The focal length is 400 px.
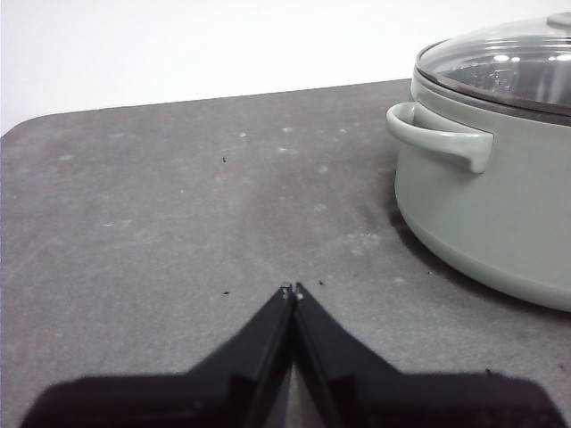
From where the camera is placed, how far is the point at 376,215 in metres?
0.387

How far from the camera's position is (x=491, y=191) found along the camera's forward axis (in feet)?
0.786

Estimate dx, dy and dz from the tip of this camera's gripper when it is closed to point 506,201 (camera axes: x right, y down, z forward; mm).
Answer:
(124, -35, 103)

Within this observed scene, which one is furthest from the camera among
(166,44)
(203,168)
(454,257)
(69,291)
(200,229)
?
(166,44)

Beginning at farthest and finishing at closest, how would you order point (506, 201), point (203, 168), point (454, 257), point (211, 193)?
1. point (203, 168)
2. point (211, 193)
3. point (454, 257)
4. point (506, 201)

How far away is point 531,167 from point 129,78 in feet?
2.264

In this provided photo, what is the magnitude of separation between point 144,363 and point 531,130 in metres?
0.263

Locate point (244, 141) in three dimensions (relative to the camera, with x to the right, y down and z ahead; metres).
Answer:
(-0.067, -0.103, 0.566)

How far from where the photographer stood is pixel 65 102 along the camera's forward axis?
28.53 inches

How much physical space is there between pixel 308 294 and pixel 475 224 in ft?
0.581

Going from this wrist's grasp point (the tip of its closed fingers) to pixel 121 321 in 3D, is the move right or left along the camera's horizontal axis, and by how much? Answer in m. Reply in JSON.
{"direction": "left", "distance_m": 0.121}

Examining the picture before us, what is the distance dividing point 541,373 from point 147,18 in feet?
2.374

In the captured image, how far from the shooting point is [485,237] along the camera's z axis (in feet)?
0.835

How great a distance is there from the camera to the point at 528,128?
21.3cm

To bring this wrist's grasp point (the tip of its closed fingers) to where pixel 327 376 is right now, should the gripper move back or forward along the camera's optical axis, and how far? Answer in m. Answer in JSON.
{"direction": "back", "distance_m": 0.056}

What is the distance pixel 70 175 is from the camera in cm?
50.2

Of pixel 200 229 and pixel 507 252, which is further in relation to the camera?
pixel 200 229

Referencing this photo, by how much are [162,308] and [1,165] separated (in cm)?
40.6

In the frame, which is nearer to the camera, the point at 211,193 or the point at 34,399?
the point at 34,399

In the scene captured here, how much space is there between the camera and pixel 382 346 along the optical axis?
0.259 m

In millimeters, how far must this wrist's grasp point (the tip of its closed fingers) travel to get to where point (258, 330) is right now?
37

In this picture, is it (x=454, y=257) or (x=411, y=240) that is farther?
(x=411, y=240)

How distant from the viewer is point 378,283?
308mm

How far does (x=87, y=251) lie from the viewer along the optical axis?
365 mm

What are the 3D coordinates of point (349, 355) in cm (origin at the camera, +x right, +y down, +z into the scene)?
(1.2, 2.9, 8.5)

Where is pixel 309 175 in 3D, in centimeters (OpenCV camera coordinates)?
(2.0, -4.6, 46.8)

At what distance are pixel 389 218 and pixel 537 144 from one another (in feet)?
0.581
